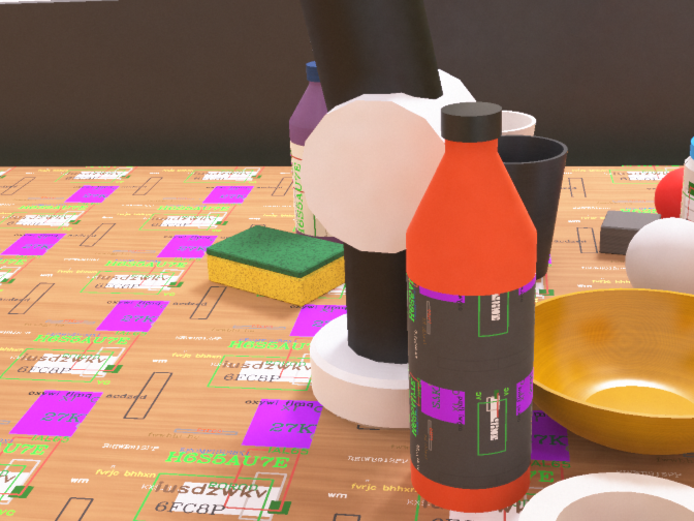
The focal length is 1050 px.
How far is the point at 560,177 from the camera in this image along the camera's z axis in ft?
2.718

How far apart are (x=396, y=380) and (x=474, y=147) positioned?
0.590 feet

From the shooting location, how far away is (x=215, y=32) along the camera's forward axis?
1.238 meters

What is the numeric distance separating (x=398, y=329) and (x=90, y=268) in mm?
381

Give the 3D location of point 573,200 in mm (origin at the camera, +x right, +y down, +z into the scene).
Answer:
(223, -60, 1040)

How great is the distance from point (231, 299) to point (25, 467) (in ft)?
0.860

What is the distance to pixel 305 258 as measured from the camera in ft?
2.749

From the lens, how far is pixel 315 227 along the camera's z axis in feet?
3.046

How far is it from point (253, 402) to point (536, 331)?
7.50 inches

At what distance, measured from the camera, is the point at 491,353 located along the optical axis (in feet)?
1.742

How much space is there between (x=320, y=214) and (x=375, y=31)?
0.359 ft

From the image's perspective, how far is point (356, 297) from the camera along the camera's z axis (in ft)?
2.138

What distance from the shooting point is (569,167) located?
1.140 metres

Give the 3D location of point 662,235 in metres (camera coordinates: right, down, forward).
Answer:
(0.229, -0.018, 0.771)

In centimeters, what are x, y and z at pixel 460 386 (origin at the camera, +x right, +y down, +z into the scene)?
(5.8, 6.4, 53.8)

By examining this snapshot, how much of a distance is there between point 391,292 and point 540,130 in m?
0.645

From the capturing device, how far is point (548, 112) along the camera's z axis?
121.8 centimetres

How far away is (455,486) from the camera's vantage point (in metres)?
0.561
